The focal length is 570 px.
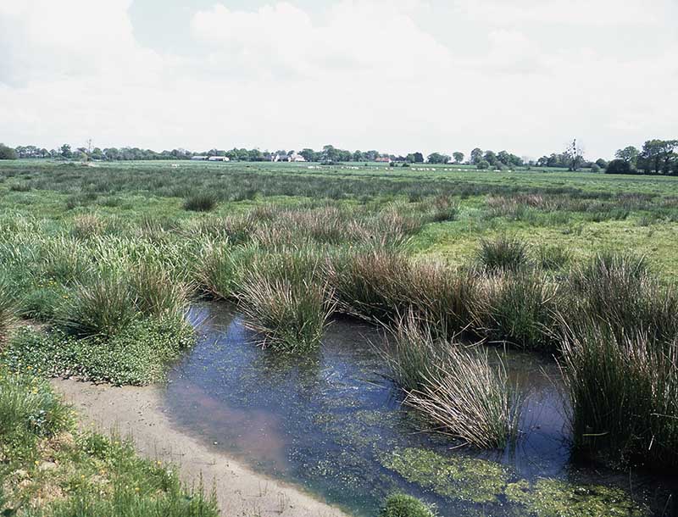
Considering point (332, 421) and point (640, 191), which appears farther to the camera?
point (640, 191)

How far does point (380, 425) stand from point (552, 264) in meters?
7.77

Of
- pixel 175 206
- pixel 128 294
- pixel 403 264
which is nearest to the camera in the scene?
pixel 128 294

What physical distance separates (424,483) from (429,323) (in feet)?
13.2

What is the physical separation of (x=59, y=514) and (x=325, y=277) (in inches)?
275

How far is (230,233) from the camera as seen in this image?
47.4 ft

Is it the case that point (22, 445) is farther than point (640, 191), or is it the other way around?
point (640, 191)

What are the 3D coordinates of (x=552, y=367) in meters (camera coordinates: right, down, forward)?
(2.94, 1.50, 7.89)

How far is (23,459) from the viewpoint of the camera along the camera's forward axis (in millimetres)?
4543

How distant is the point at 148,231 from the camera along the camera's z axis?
13656mm

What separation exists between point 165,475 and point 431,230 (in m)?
14.0

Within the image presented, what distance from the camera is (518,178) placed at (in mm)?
72562

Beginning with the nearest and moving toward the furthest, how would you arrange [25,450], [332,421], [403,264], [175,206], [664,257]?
[25,450]
[332,421]
[403,264]
[664,257]
[175,206]

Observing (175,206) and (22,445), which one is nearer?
(22,445)

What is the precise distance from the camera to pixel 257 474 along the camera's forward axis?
5164mm

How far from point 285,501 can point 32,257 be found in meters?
8.53

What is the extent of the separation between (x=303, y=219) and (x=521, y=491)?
37.8ft

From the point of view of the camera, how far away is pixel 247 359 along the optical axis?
8.15 meters

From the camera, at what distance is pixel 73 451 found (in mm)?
4887

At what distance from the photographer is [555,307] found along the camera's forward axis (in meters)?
8.29

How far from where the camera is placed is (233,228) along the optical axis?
1466cm

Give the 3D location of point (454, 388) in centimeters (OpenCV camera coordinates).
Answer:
(119, 134, 591)

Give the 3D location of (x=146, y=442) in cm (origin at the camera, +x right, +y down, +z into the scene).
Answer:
(-188, 180, 558)
